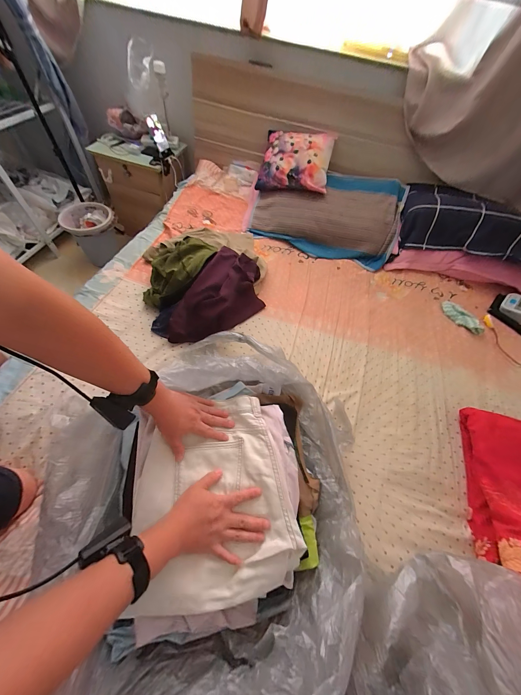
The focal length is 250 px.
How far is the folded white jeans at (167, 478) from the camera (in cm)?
49.4
